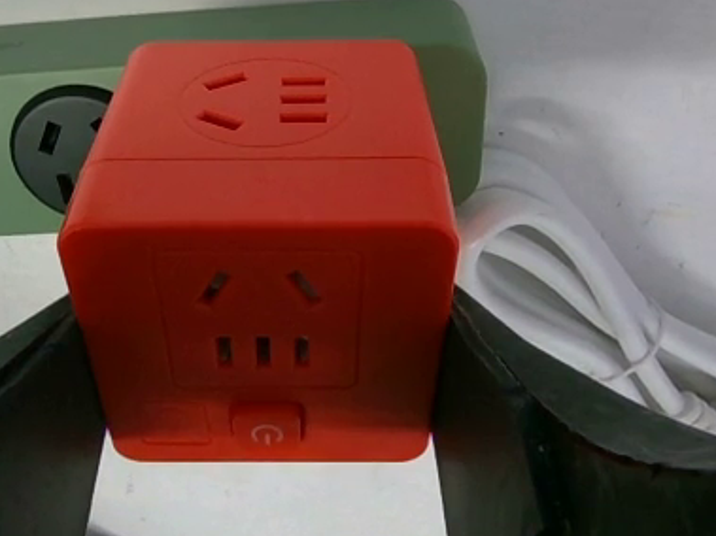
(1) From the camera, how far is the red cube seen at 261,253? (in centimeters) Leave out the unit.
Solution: 10.8
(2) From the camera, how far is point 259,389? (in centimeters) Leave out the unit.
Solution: 12.7
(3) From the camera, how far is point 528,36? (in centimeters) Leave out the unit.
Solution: 18.5
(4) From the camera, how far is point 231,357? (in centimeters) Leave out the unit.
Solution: 12.2
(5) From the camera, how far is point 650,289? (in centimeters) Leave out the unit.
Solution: 24.2
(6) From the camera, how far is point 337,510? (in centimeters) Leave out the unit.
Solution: 31.4
